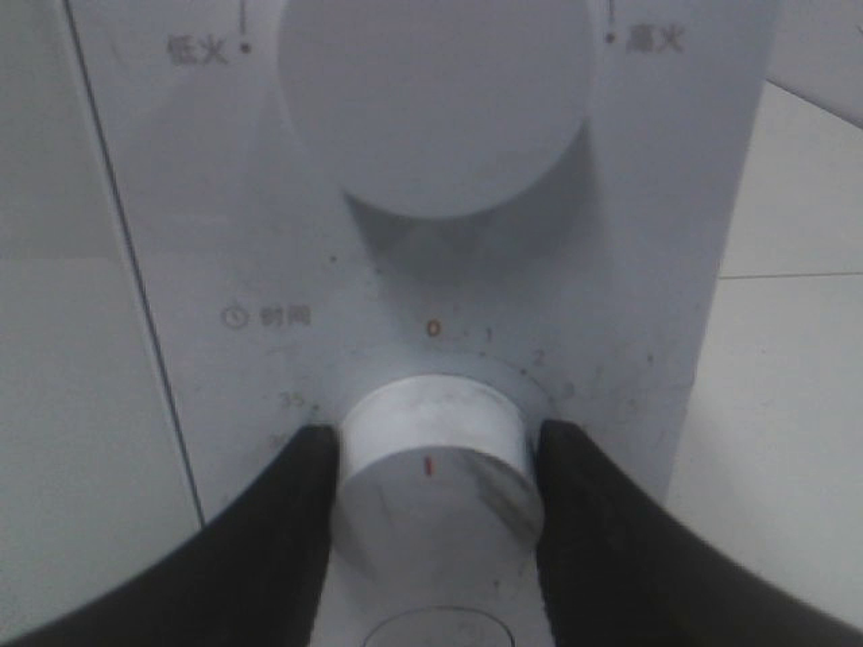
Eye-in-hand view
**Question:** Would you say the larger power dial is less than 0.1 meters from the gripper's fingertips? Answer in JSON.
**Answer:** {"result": true}

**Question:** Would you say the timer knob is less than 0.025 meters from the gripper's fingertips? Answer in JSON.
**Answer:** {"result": true}

